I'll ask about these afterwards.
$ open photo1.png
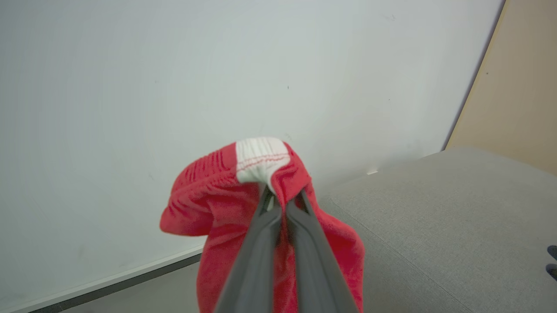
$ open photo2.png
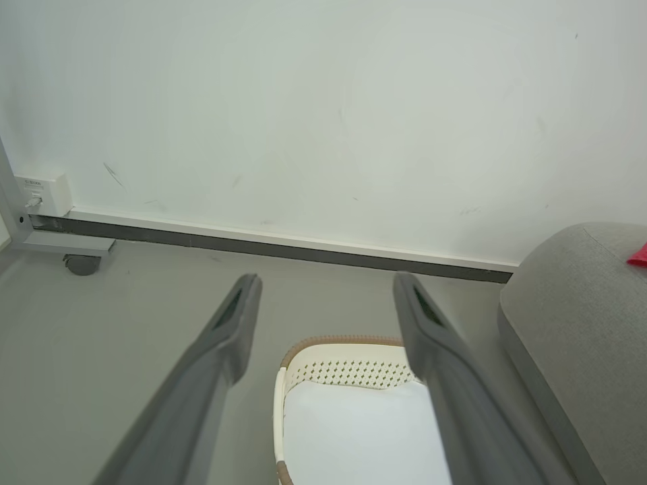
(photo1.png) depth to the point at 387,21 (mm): 772
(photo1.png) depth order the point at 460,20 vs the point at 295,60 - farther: point at 460,20
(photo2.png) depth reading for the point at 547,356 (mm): 559
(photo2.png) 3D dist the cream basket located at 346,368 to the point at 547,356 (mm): 356
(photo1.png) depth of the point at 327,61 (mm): 706
